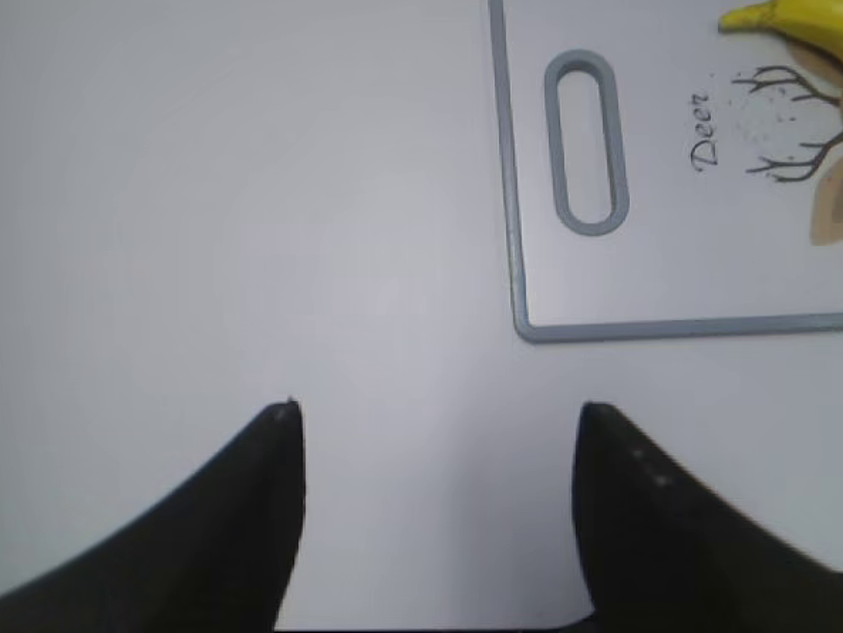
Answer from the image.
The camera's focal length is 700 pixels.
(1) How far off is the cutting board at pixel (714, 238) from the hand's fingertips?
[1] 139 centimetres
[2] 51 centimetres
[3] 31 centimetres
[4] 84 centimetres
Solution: [3]
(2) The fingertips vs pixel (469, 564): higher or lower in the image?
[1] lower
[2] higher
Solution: [2]
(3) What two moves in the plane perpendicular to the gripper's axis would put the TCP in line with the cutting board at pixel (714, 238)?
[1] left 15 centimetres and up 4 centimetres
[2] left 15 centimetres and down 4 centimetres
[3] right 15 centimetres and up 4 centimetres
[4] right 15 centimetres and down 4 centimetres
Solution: [4]
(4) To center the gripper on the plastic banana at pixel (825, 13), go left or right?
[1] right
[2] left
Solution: [1]
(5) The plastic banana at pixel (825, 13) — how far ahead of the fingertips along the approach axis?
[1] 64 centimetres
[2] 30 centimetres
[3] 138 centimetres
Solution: [2]
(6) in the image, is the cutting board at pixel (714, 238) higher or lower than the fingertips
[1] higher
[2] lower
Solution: [1]
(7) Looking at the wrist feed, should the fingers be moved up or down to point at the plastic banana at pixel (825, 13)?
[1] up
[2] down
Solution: [1]
